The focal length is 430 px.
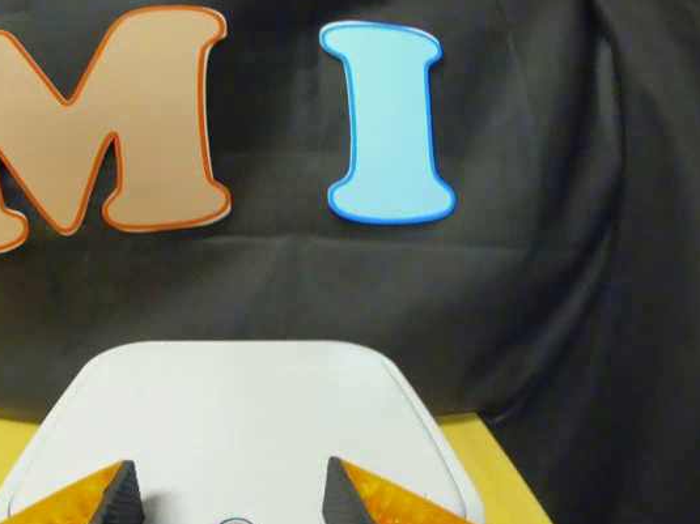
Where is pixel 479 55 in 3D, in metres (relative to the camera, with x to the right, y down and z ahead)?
(0.211, -0.338, 0.522)

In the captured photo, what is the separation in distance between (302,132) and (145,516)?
45.4cm

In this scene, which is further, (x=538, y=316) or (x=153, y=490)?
(x=538, y=316)

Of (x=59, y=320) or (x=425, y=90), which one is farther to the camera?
(x=425, y=90)

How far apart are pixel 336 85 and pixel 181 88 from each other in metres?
0.185

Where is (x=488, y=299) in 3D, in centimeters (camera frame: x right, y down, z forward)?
(20.0, 5.5, 57.3)

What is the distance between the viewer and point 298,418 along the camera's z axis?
206mm

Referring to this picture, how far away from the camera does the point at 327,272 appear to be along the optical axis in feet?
1.667

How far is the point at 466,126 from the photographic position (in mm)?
529

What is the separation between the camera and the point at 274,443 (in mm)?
183

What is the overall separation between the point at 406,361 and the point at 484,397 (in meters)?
0.189

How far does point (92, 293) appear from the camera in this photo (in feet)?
1.391

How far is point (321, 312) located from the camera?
0.515 m

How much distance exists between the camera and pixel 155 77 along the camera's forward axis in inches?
15.06

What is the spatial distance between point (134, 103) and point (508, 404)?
746 millimetres

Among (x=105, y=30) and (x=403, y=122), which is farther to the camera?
(x=403, y=122)

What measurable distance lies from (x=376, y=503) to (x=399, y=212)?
0.436 m

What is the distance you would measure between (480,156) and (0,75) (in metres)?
0.596

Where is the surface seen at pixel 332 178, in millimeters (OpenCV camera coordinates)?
(-17, -113, 491)

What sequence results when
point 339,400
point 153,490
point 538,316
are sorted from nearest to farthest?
point 153,490
point 339,400
point 538,316

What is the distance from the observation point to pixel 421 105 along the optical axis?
0.510 m

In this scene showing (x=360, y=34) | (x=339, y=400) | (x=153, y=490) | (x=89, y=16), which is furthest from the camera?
(x=360, y=34)

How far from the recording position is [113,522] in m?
0.087
